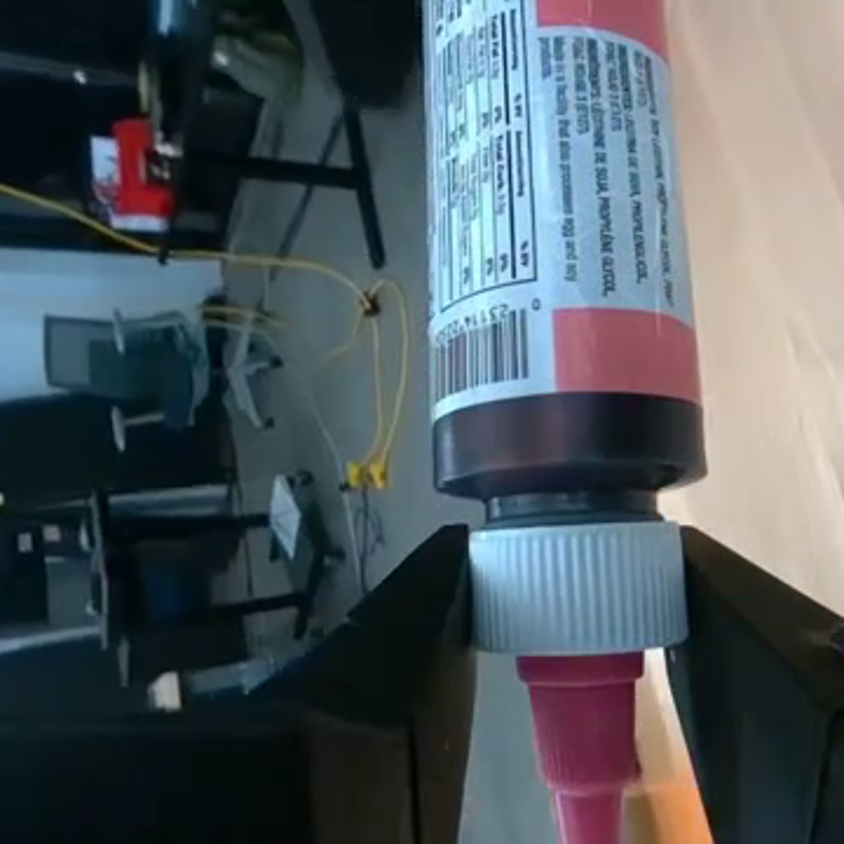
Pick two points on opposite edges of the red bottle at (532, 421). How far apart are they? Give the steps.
Physical span ~ 3.5 cm
Opposite edges: (433, 424), (702, 416)
Apparent span = sqrt((702 - 433)**2 + (424 - 416)**2) = 269 px
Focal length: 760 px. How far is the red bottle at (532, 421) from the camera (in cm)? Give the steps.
Distance from the camera = focal length * physical span / apparent span = 760 * 3.5 / 269 = 9.9 cm
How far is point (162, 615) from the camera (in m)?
3.305
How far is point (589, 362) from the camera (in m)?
0.089
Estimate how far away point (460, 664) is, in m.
0.080
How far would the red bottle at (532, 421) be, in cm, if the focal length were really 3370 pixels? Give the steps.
Distance from the camera = focal length * physical span / apparent span = 3370 * 3.5 / 269 = 43.8 cm
